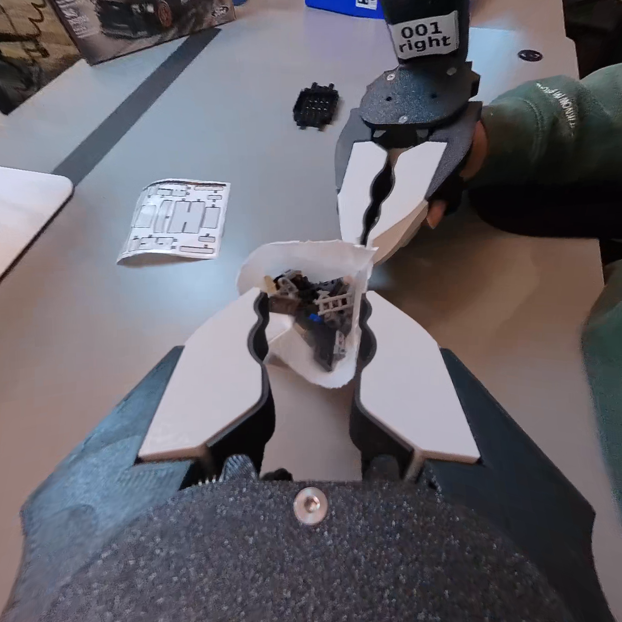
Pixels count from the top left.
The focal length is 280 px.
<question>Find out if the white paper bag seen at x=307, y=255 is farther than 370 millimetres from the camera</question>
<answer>no</answer>
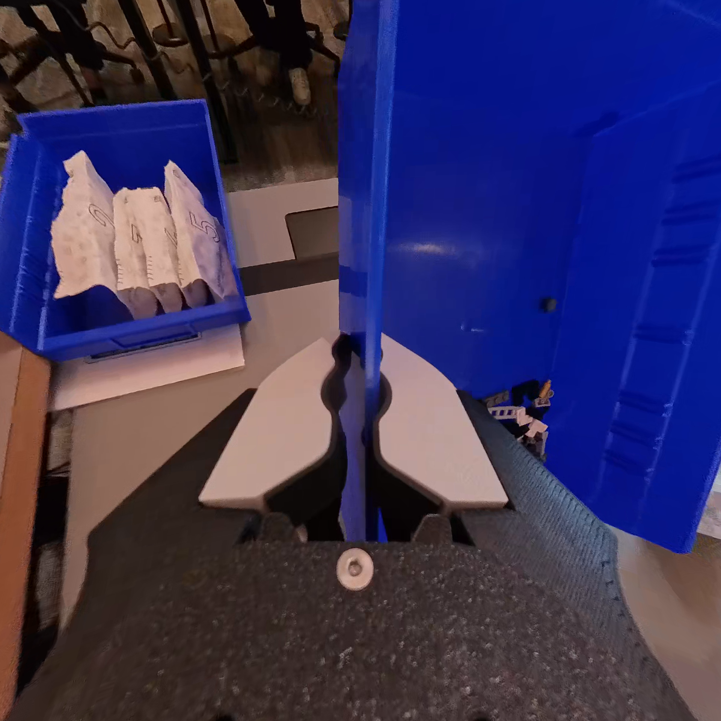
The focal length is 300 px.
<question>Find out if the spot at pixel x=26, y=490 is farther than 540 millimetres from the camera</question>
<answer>no</answer>
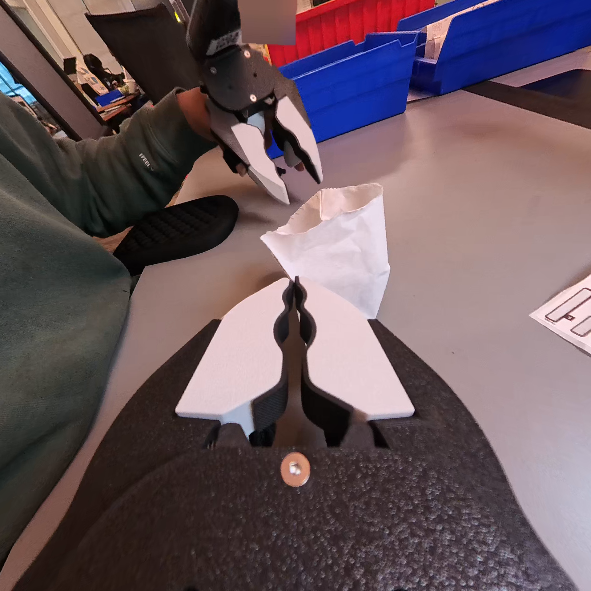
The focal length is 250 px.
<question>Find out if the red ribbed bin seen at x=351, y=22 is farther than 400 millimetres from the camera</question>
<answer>yes</answer>
